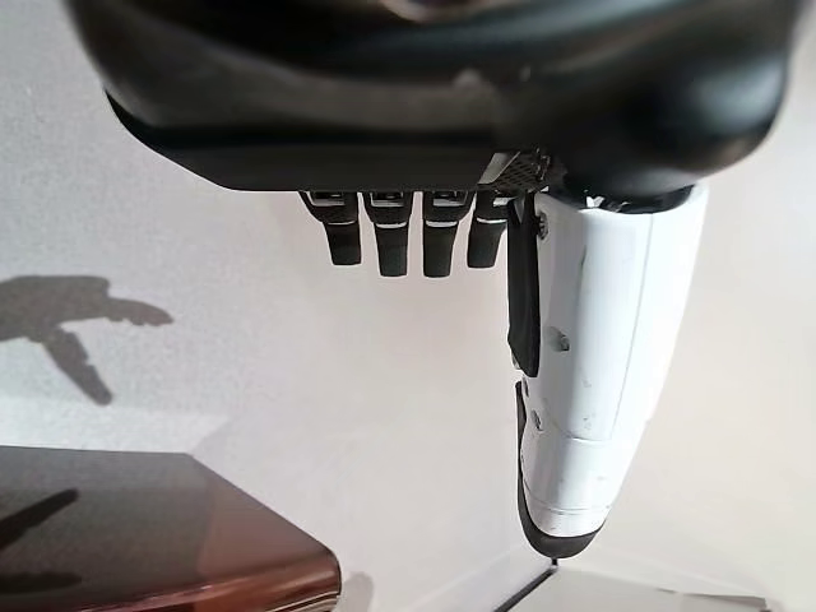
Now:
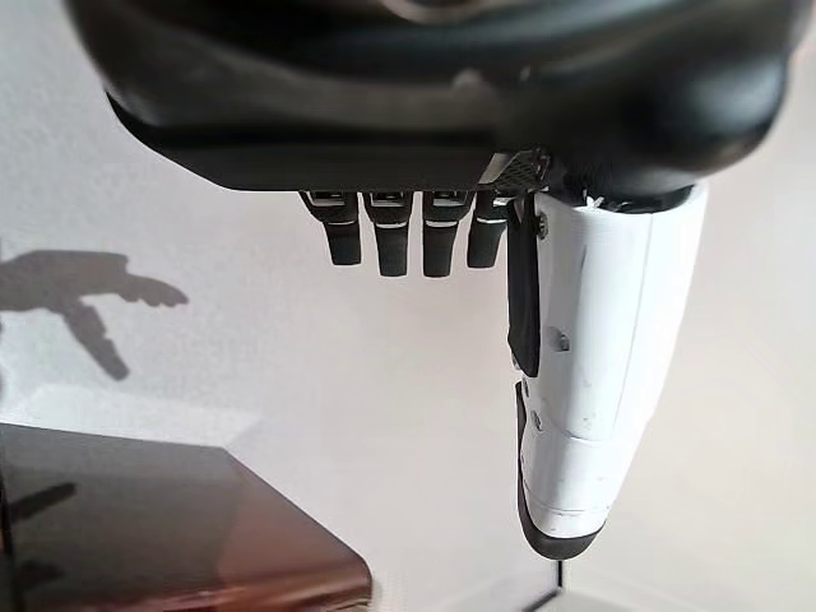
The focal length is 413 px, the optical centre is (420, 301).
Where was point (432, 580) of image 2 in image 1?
[422, 570]
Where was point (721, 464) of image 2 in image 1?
[698, 431]
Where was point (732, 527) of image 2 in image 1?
[713, 491]
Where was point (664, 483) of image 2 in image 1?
[645, 454]
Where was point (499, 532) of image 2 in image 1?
[487, 517]
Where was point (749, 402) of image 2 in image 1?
[720, 367]
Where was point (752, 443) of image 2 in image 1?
[726, 407]
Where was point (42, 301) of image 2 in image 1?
out of view
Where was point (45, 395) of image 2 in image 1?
out of view
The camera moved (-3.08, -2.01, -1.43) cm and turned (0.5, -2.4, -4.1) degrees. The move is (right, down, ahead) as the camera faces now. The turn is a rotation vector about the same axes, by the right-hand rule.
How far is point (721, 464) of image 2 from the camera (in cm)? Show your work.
Match in image 1: (698, 431)
Lens distortion: small
Corrected for the turn = (698, 431) rotated by (-0.5, 2.4, 4.1) degrees = (714, 460)
Parallax in x = 714 - 721 = -7 px, too small to triangulate
Depth ≈ 130.1 cm
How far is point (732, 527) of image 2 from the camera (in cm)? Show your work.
Match in image 1: (713, 491)
Lens distortion: small
Corrected for the turn = (713, 491) rotated by (-0.5, 2.4, 4.1) degrees = (726, 523)
Parallax in x = 726 - 732 = -6 px, too small to triangulate
Depth ≈ 134.7 cm
